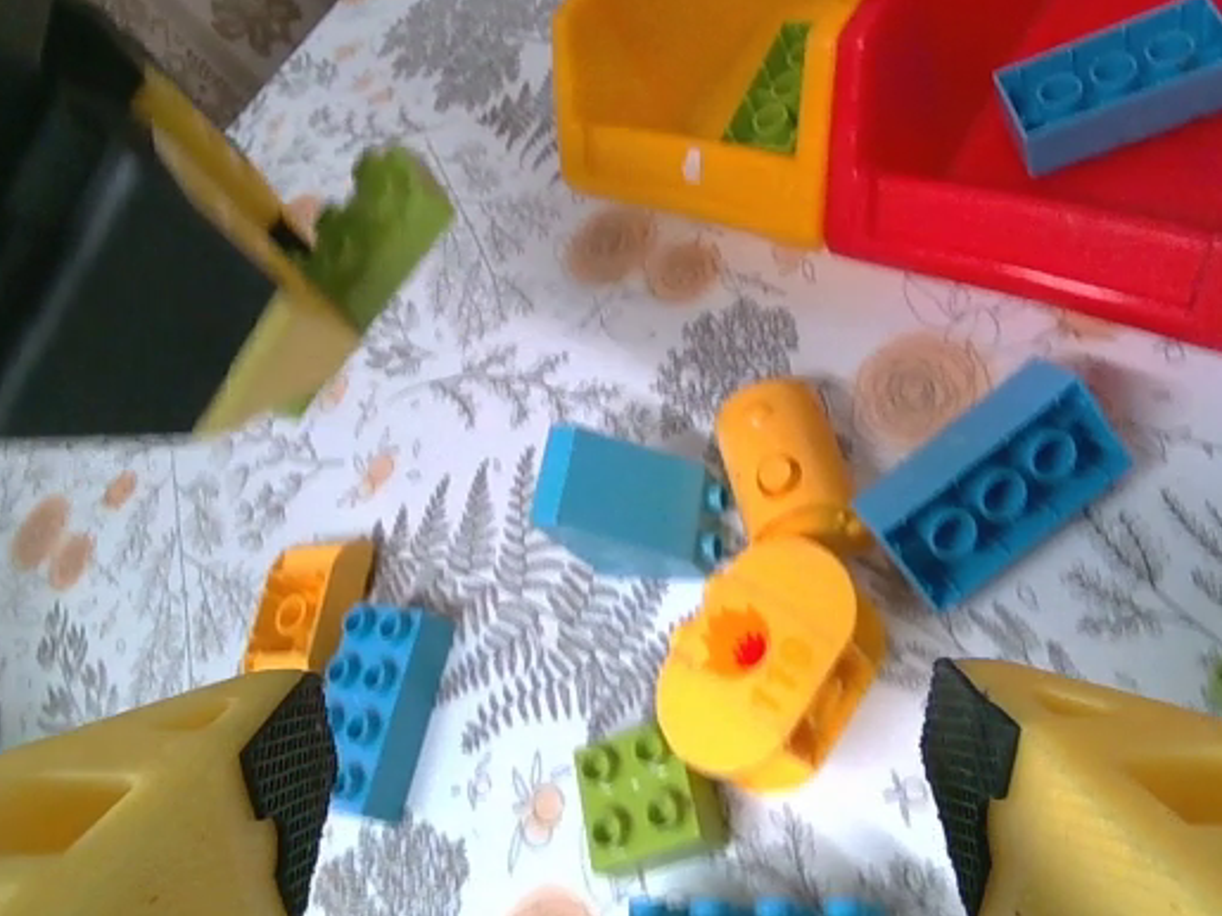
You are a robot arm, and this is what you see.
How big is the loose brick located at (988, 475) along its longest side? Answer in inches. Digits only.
2.5
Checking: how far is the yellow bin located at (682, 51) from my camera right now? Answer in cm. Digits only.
38.4
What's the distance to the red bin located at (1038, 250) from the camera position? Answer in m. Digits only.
0.248
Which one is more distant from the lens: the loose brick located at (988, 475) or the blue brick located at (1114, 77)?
blue brick
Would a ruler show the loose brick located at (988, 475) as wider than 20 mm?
Yes
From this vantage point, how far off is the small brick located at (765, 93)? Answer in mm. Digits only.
357
